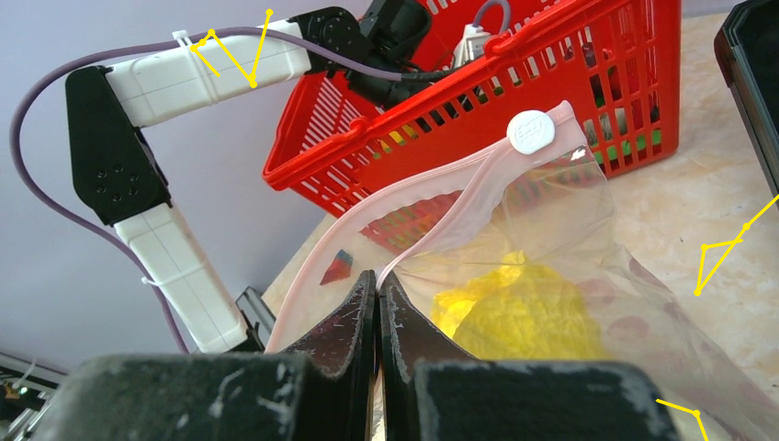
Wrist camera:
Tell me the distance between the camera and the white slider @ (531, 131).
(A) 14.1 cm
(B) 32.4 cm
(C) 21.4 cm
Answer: (A)
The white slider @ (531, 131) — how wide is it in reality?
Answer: 1.7 cm
